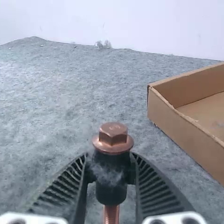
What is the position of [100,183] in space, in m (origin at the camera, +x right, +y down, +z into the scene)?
(-0.006, 0.036, 0.108)

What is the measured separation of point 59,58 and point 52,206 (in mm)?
416

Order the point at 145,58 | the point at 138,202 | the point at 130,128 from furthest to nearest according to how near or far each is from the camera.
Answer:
the point at 145,58 > the point at 130,128 > the point at 138,202

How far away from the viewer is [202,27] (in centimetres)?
36.3

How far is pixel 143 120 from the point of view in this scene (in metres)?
0.243

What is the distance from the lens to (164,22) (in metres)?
0.397

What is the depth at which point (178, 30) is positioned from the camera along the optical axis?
1.274 ft

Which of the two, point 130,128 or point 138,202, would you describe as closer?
point 138,202

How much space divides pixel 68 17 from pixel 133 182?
1.669ft

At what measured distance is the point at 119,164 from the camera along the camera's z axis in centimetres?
10.7

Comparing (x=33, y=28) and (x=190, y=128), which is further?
(x=33, y=28)

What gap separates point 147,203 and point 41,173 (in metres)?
0.137

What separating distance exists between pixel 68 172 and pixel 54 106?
20.5 centimetres

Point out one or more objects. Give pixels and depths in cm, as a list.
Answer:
- box [190, 135]: 17.2 cm

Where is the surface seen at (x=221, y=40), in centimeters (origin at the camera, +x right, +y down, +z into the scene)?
(18.9, -12.3, 35.4)

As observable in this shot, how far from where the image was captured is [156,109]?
212mm

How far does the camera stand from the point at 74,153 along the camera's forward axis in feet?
0.696

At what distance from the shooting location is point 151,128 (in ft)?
0.753
